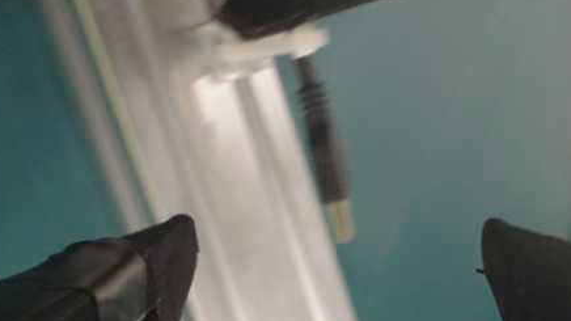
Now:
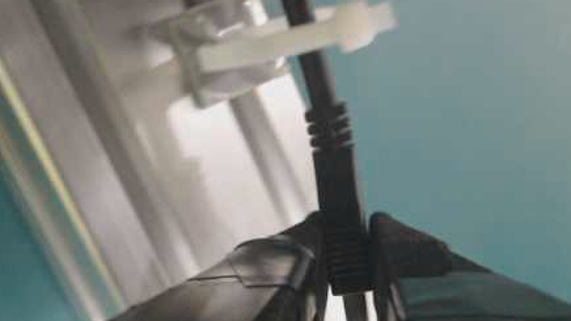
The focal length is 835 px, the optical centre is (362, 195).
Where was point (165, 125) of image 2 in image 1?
[192, 94]
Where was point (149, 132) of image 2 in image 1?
[182, 98]
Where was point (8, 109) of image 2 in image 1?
[98, 74]
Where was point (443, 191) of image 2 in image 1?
[374, 172]
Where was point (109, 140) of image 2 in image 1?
[158, 100]
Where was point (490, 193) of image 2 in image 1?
[410, 178]
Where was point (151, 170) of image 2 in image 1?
[182, 122]
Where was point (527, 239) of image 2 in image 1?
[436, 215]
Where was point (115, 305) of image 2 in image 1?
[154, 206]
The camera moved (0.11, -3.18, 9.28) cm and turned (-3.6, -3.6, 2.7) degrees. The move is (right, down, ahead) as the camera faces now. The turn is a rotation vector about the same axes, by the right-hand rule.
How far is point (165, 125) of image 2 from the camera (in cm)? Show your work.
Match in image 1: (192, 94)
Lens distortion: small
With the camera's turn undone = (192, 94) rotated by (3.6, 3.6, -2.7) degrees = (239, 49)
Disparity in y = 49 - 125 = -76 px
Pixels from centre = 49 - 195 = -146 px
Depth = (focal length * move down - pixels from centre * move ahead) / disparity = (835 * (-3.18) - (-146) * 9.28) / (-76) = (-2655.3 - (-1354.88)) / (-76) = -1300.42 / (-76) = 17.1 cm
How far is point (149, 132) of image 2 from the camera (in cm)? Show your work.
Match in image 1: (182, 98)
Lens distortion: small
With the camera's turn undone = (182, 98) rotated by (3.6, 3.6, -2.7) degrees = (229, 53)
Disparity in x = 229 - 149 = 80 px
Pixels from centre = 229 - 362 = -133 px
Depth = (focal length * move right - pixels from centre * move ahead) / disparity = (835 * 0.11 - (-133) * 9.28) / 80 = (91.85 - (-1234.24)) / 80 = 1326.09 / 80 = 16.6 cm
